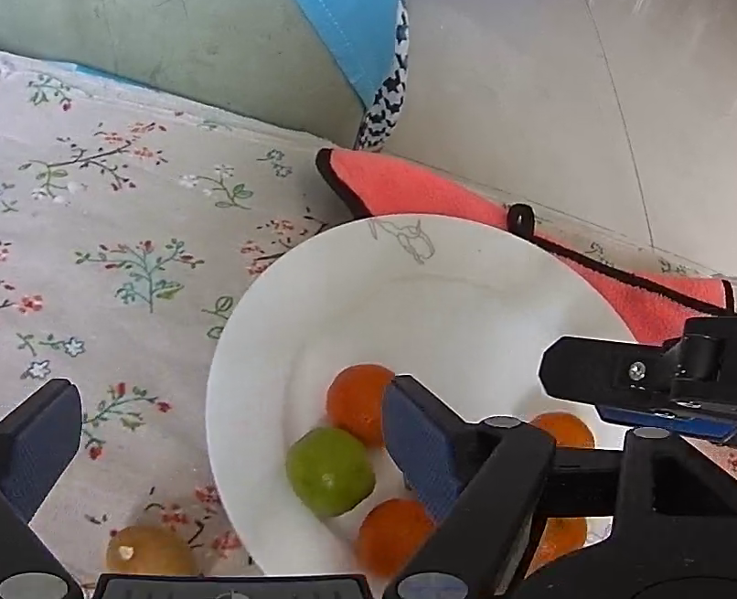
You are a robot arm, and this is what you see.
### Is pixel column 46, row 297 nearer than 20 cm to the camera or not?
Nope.

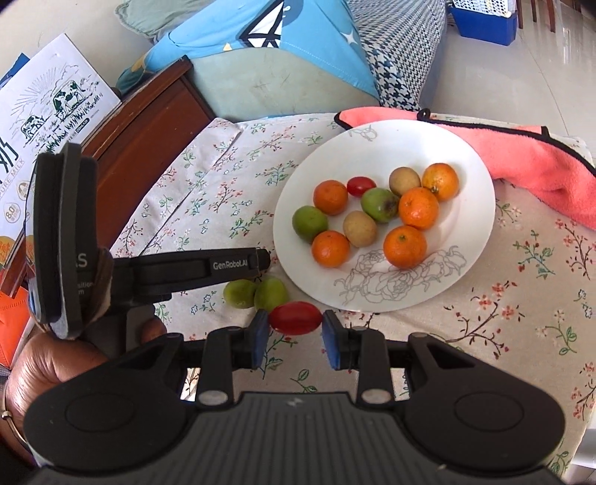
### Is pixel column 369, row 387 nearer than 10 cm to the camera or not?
Yep.

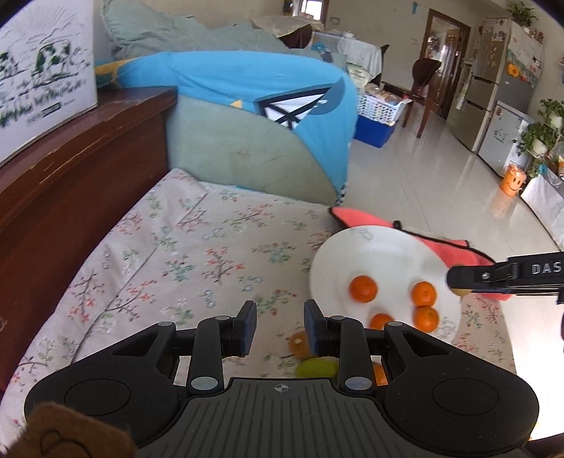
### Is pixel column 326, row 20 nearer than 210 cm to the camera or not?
Nope.

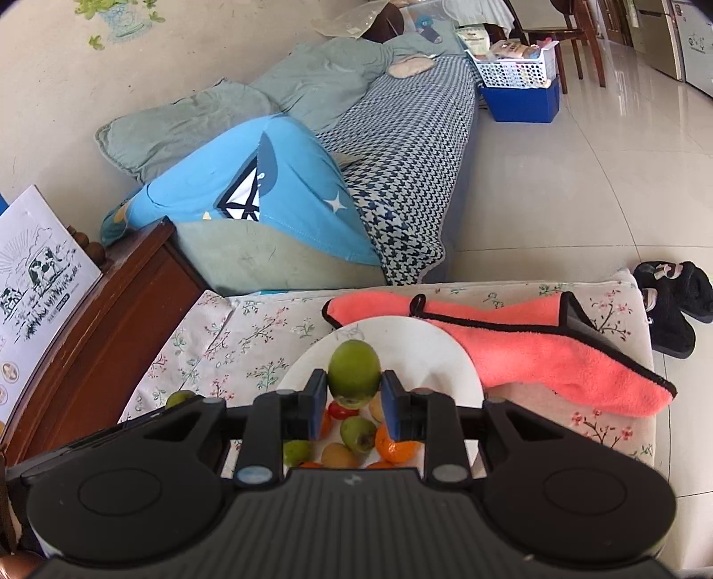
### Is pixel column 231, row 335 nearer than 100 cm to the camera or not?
Yep.

